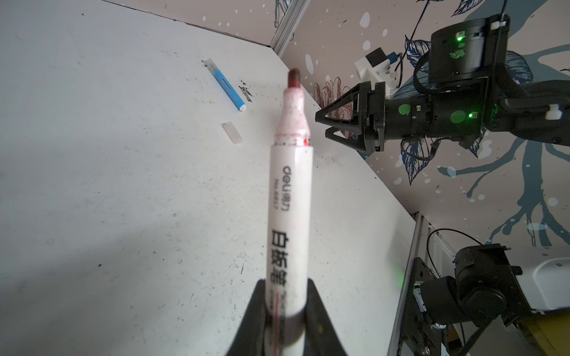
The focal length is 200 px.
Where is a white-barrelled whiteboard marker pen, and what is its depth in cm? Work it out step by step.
Pixel: (291, 151)
Endpoints: (268, 211), (309, 213)
Apparent size = √((309 - 268)² + (213 - 211)²) = 41 px
True size ≈ 1.4 cm
Depth = focal length · true size / apparent size = 200 · 1.4 / 41 = 6.8 cm
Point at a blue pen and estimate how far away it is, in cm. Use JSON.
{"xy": [208, 62], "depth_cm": 42.1}
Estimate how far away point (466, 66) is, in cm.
23.5
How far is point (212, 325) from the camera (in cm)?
18.8
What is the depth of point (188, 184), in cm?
25.4
